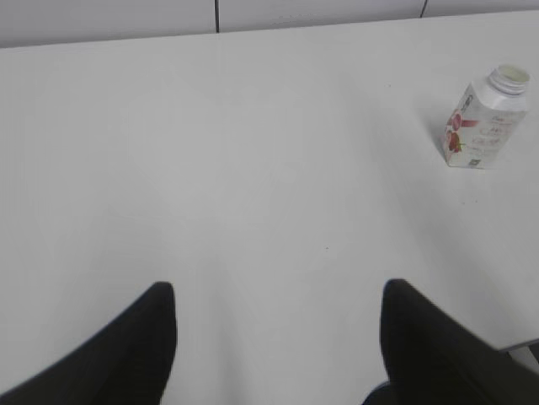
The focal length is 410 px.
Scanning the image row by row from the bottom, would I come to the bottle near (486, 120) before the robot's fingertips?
No.
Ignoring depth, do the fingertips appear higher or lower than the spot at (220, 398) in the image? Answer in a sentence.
In the image, the fingertips appear higher than the spot at (220, 398).
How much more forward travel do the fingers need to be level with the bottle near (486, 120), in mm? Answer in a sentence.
The forward distance from the fingertips along the gripper's pointing direction to the bottle near (486, 120) is 298 mm.
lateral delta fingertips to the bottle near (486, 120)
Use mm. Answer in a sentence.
The left/right gap between the gripper fingers and the bottle near (486, 120) measures 202 mm to the right.
